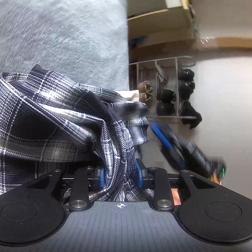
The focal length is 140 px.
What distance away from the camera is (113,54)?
0.343 meters

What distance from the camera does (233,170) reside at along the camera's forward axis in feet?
3.178

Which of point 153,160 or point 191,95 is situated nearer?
point 191,95

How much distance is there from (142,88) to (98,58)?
873mm

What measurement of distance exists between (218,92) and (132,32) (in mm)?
882

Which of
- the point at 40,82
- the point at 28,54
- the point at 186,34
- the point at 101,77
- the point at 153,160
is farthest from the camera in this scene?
the point at 153,160

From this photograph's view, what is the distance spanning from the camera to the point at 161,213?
57 millimetres

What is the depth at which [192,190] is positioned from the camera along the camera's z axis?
71 millimetres

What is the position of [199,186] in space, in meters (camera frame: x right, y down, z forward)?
(0.048, 0.040, 0.080)

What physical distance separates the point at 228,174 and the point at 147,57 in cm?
126.7

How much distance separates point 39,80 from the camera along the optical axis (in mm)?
104

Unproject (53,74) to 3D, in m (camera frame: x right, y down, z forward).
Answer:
(-0.063, -0.045, 0.109)

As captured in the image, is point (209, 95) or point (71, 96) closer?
point (71, 96)

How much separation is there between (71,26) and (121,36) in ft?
0.672

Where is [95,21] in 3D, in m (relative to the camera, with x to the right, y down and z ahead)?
(-0.070, -0.243, 0.265)

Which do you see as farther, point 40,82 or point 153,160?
point 153,160

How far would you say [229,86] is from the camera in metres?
0.929

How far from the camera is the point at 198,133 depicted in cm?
112.5

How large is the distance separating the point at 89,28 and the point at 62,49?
0.326 feet

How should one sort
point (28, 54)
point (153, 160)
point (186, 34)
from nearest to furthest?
1. point (28, 54)
2. point (186, 34)
3. point (153, 160)

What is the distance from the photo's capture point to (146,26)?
36.39 inches

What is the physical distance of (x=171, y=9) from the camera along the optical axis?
2.168ft

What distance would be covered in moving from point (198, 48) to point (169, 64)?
29.1 centimetres
